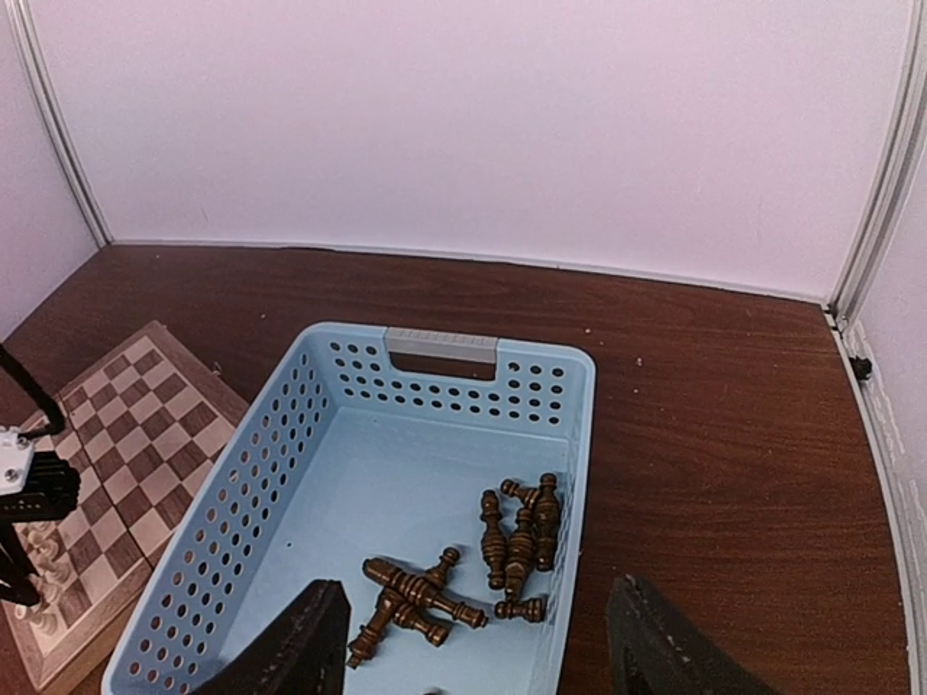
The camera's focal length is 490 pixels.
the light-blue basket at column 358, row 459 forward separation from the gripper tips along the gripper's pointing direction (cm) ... 22.9
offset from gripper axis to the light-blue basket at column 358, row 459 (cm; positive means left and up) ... 8.7, -13.6
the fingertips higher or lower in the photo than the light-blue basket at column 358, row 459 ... lower
